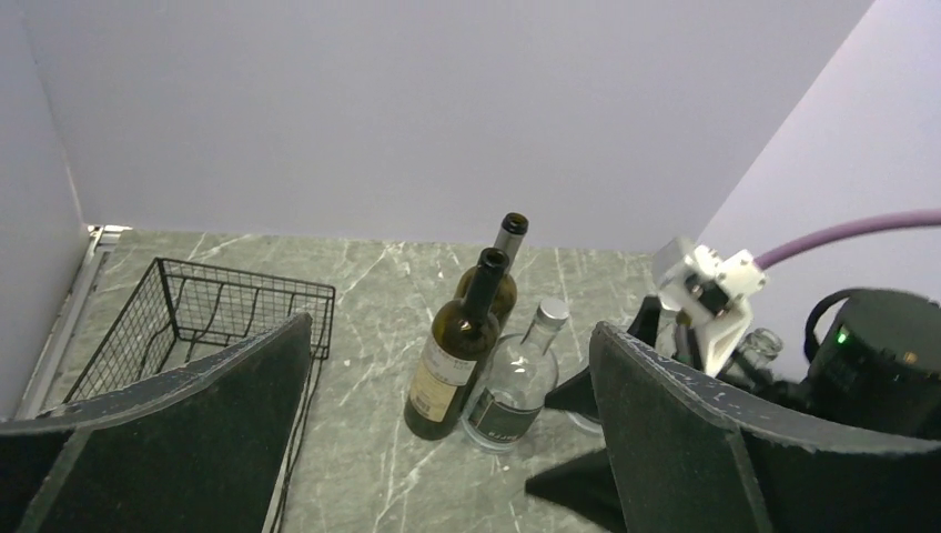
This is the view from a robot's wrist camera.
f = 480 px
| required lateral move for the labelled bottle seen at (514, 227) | Right |
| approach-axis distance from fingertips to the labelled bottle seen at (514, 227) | 0.280 m |
